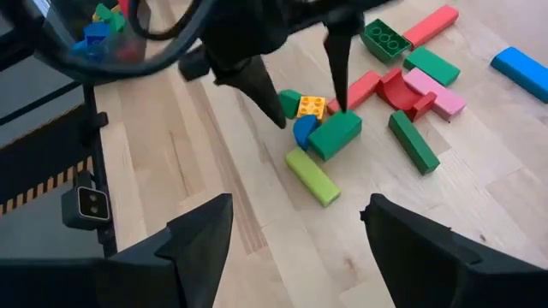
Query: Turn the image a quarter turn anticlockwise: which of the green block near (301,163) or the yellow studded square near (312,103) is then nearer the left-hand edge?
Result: the yellow studded square
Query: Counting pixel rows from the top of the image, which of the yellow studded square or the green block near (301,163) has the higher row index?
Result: the green block
